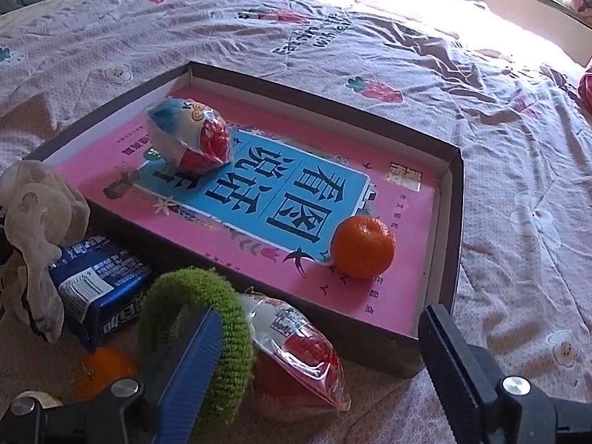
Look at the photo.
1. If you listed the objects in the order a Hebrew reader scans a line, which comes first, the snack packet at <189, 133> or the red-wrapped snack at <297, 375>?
the red-wrapped snack
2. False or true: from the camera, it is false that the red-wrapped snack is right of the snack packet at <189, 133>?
false
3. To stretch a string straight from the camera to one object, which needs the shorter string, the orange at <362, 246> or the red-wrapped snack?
the red-wrapped snack
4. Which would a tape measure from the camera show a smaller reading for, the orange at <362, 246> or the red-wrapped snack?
the red-wrapped snack
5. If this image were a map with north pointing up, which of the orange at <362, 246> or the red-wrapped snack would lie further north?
the orange
